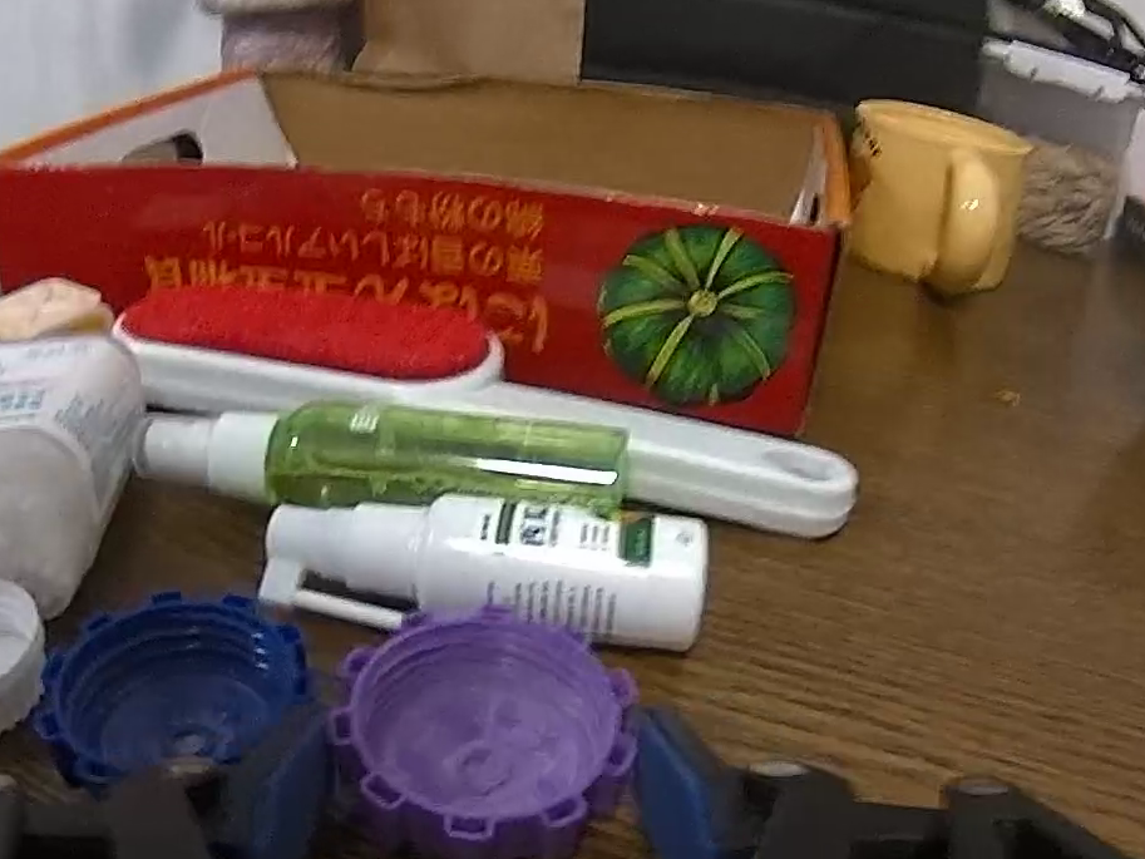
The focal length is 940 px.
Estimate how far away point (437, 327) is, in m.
0.274
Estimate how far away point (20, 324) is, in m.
0.275
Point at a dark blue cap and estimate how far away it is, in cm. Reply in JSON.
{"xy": [172, 710], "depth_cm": 17.6}
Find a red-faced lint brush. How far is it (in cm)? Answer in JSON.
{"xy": [355, 353], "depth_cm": 25.8}
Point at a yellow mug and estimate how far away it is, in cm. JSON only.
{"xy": [939, 211], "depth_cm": 38.7}
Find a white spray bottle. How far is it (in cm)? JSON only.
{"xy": [494, 567], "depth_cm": 19.0}
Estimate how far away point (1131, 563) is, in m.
0.231
